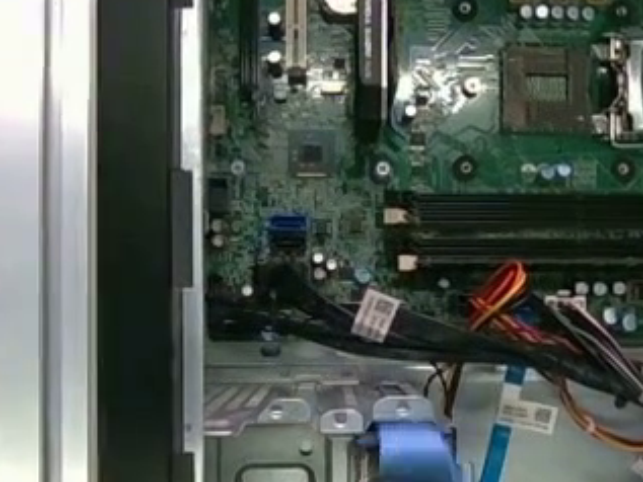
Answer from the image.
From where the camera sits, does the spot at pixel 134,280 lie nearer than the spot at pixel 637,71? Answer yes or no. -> Yes
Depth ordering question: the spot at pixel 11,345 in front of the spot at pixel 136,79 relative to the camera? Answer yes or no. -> No
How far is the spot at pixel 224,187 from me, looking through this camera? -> Roughly 0.367 metres
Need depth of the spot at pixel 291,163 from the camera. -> Roughly 0.373 metres
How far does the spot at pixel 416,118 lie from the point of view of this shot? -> Roughly 0.377 metres
